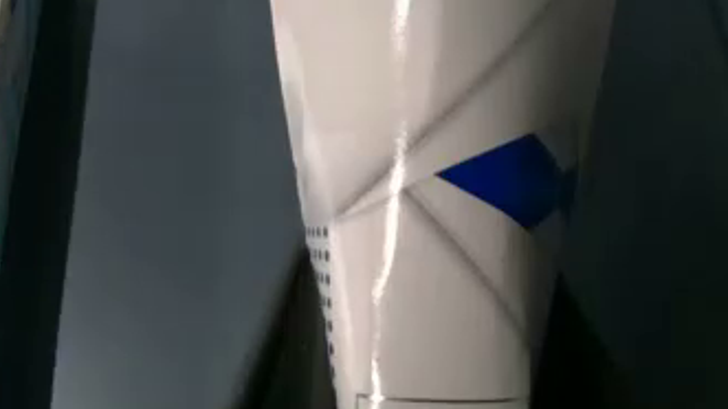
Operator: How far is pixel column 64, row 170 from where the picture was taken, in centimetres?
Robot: 19.6 centimetres
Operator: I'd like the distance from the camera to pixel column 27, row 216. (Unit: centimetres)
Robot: 18.8 centimetres
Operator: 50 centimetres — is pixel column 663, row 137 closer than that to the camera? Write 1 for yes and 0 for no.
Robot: 1
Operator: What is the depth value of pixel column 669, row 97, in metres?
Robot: 0.270 metres
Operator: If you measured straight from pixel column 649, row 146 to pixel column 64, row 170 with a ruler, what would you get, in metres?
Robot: 0.191 metres
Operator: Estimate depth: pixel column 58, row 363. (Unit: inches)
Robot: 6.7 inches
